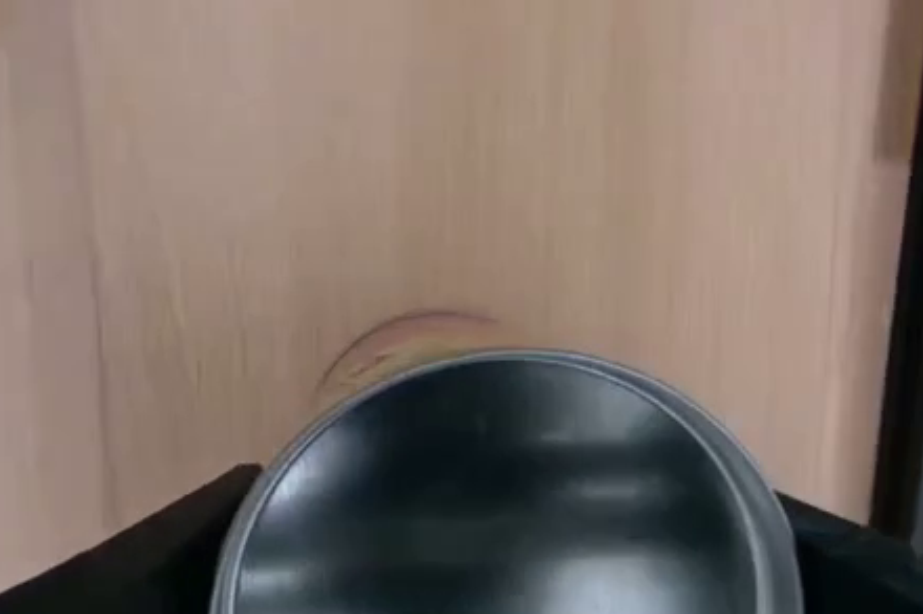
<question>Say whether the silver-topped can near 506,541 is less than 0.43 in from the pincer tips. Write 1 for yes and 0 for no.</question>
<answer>0</answer>
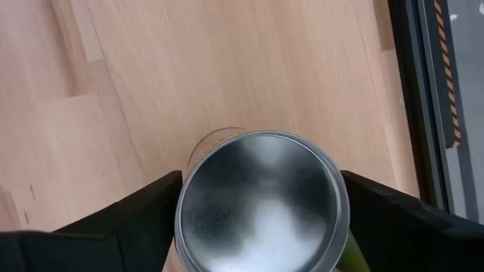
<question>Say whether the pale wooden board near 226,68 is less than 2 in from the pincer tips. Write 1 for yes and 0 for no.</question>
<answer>0</answer>
